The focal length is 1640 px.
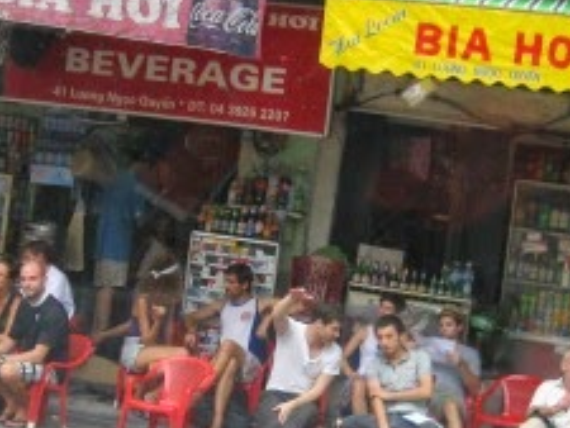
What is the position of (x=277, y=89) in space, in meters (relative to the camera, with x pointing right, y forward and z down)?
(-0.06, 12.31, -0.93)

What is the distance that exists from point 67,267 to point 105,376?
1.05 metres

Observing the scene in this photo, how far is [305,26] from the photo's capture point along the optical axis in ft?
40.2

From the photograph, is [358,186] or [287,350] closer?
[287,350]

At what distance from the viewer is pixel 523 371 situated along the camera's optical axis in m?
12.5

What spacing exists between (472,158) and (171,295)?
256 centimetres

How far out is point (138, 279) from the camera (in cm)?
1317

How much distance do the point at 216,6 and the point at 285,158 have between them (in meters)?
2.24

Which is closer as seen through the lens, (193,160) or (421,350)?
(421,350)

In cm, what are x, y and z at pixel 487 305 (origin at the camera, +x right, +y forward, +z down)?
(156, 1260, 70)

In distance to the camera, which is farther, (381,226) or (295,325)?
(381,226)

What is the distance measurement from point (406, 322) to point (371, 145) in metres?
1.63

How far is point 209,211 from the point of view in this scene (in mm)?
12956

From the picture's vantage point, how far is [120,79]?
1279cm

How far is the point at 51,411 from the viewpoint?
39.7 ft

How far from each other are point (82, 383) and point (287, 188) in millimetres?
2286

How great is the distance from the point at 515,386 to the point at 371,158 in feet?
7.66

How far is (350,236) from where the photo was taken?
12926 millimetres

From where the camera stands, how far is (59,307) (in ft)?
37.2

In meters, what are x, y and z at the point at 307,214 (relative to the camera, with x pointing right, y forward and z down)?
(0.18, 12.83, 0.00)

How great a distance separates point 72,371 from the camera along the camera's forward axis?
39.2 ft
